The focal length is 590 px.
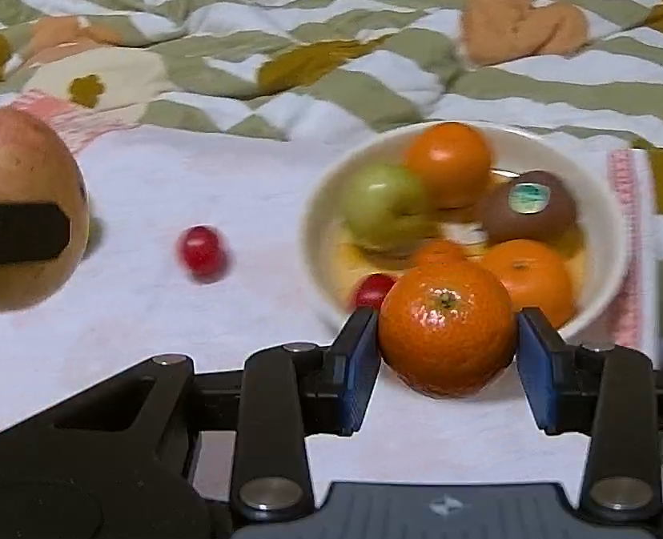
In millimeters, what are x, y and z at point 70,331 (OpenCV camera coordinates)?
(-179, 47, 379)

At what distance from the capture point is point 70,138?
53.1 cm

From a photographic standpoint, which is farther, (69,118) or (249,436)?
(69,118)

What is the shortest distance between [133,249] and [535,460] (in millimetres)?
302

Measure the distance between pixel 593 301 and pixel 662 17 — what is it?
0.851 metres

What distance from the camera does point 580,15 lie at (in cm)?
85.9

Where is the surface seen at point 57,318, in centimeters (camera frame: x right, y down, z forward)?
(-19.2, 3.9, 38.7)

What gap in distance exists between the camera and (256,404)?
0.087 metres

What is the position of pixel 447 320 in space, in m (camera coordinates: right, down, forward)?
(0.024, 0.011, 0.125)

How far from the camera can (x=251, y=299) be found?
0.378 metres

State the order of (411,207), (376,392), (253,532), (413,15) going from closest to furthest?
(253,532) → (376,392) → (411,207) → (413,15)

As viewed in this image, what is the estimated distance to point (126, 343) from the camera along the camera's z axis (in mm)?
367

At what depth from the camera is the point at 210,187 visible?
17.87 inches

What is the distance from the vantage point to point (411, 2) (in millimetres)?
1000

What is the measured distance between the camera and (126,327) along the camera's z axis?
0.375 metres

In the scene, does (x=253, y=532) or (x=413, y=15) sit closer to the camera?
(x=253, y=532)

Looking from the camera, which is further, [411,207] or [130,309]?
[130,309]

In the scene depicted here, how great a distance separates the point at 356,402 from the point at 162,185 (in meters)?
0.393

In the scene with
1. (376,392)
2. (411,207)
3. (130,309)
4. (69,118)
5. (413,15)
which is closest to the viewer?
(376,392)

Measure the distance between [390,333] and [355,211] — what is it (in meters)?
0.230

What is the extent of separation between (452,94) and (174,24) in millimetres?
569

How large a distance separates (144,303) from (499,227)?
0.234m

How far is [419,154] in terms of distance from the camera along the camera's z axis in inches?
15.06
